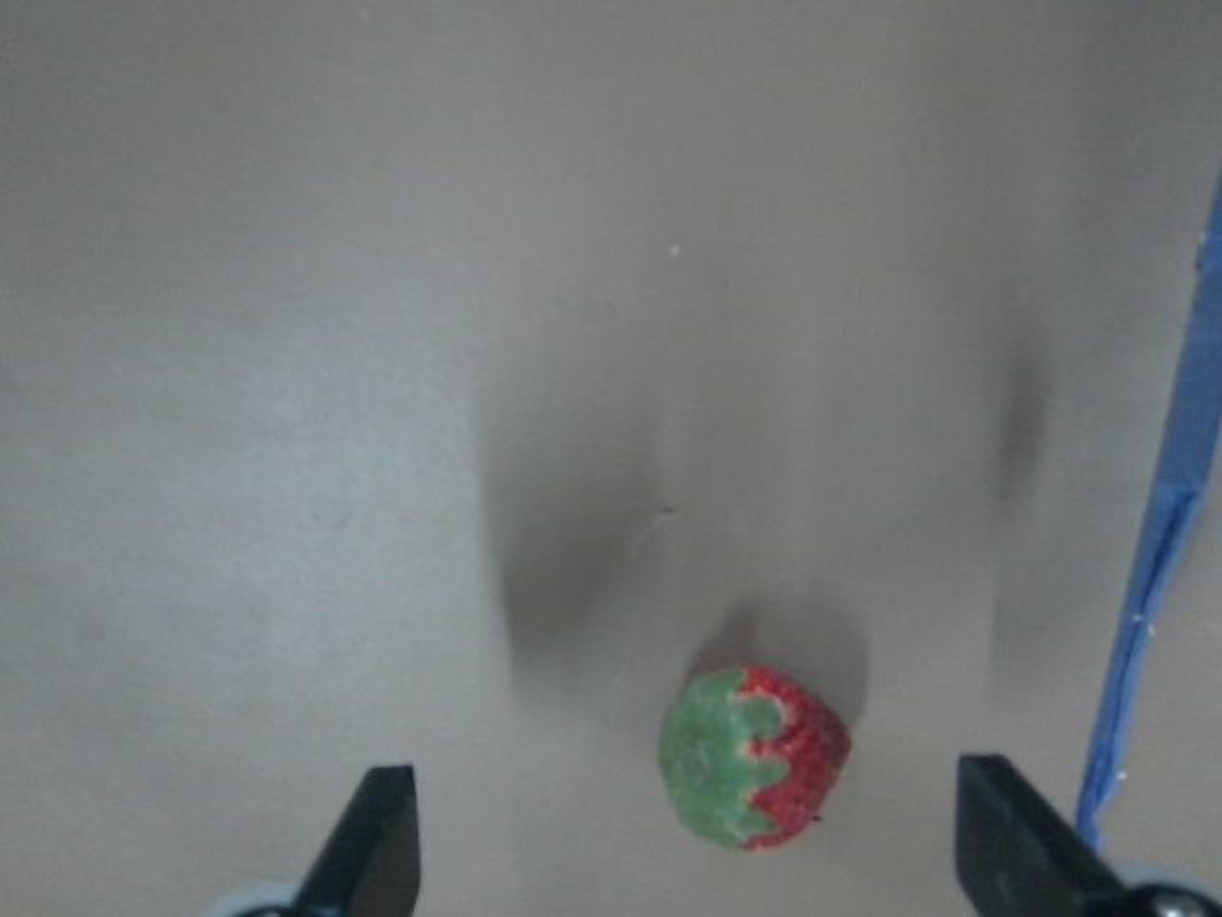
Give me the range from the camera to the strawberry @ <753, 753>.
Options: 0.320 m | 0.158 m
0.158 m
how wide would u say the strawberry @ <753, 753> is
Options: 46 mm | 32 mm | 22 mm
32 mm
